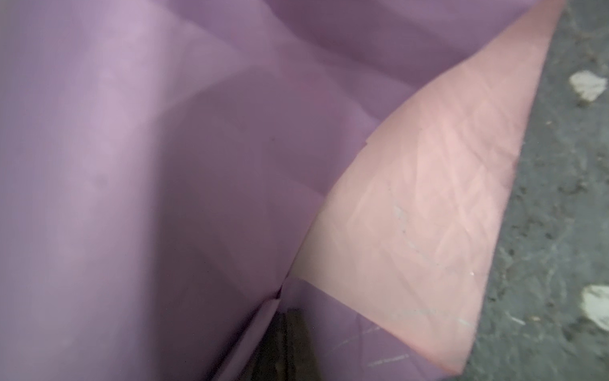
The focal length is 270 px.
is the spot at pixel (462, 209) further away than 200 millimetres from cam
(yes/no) no
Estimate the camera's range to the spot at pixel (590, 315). 71 millimetres
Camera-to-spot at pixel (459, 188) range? 84 millimetres
